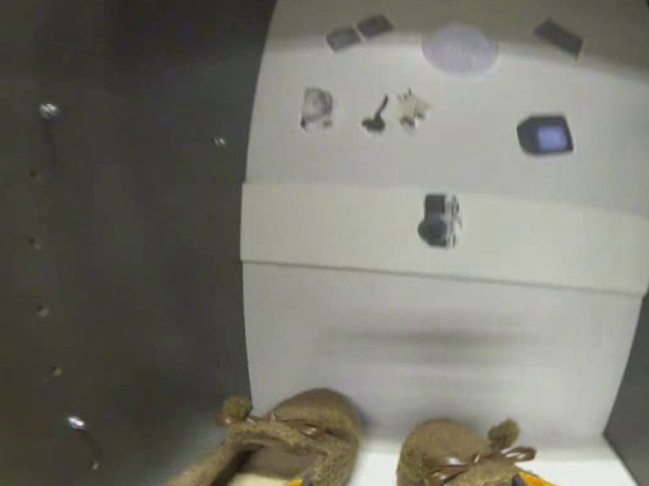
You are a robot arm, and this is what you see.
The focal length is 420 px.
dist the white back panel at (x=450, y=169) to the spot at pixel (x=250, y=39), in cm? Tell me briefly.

Straight line: 20.5cm.

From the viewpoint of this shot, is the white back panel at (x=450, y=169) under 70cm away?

Yes.

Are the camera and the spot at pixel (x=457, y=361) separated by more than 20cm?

Yes.

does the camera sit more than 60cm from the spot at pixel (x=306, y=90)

No.

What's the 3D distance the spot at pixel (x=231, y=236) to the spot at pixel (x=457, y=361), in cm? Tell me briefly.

~20.7cm

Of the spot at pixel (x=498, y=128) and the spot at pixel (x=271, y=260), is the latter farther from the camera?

Yes.

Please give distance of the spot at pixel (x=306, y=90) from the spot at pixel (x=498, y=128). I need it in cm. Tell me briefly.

Around 15.3cm, point to point.

